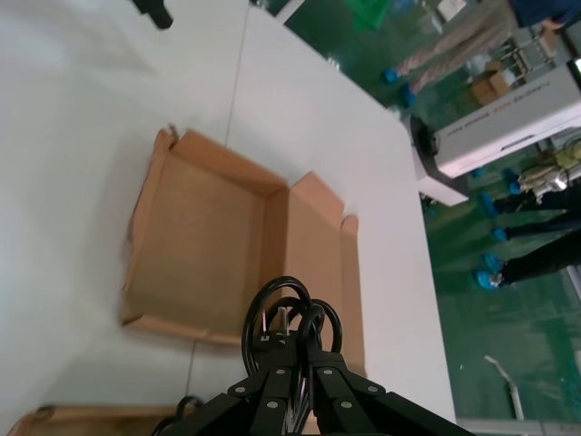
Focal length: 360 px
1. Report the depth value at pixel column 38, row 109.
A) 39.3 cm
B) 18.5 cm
A
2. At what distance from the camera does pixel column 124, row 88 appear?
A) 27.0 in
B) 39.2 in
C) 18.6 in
C
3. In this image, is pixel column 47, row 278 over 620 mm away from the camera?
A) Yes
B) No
B
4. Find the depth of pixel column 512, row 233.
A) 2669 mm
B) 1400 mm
A
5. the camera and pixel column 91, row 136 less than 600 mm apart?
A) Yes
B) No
A
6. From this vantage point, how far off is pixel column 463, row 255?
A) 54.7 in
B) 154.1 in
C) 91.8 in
C
